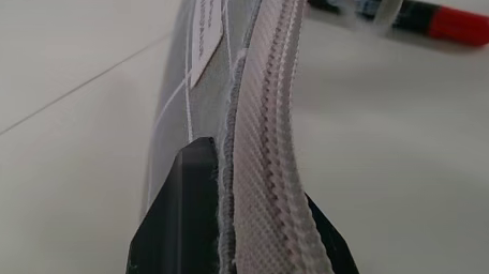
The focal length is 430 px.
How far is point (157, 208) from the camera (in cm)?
7.1
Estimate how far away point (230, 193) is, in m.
0.066
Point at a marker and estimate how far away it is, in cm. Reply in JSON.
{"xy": [429, 19], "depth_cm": 24.6}
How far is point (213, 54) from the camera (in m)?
0.117
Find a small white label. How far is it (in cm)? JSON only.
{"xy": [207, 28], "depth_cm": 12.9}
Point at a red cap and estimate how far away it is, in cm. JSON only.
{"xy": [462, 27], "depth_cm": 23.6}
